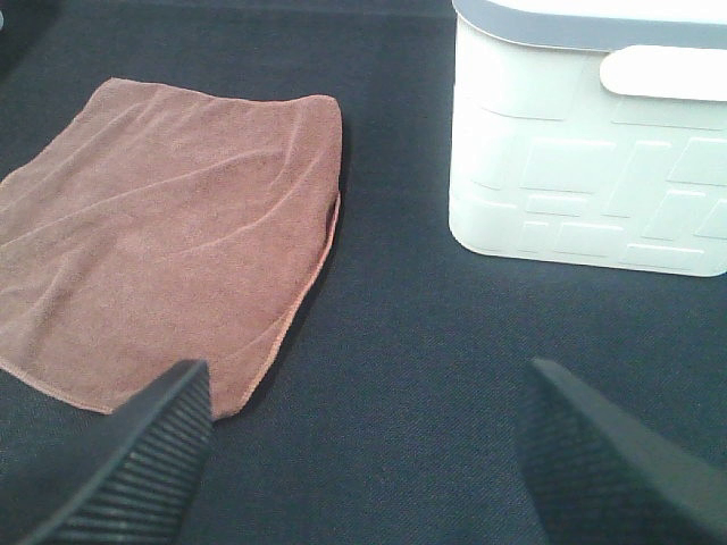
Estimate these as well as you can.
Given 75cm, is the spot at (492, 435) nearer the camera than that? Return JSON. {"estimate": true}
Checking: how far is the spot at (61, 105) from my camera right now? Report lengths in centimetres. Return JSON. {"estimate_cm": 56.9}
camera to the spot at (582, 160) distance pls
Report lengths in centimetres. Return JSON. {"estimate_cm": 34.8}
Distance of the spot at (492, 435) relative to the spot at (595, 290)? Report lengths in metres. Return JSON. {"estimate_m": 0.142}
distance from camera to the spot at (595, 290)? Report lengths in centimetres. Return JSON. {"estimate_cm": 42.0}
